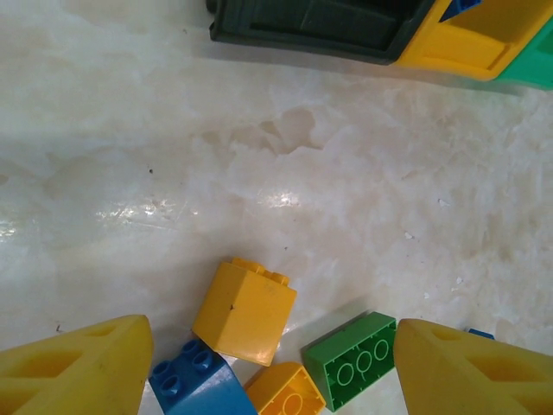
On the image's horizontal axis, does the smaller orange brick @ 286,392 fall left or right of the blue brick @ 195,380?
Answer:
right
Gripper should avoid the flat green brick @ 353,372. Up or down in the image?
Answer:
up
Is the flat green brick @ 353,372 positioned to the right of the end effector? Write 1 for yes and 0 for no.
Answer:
1
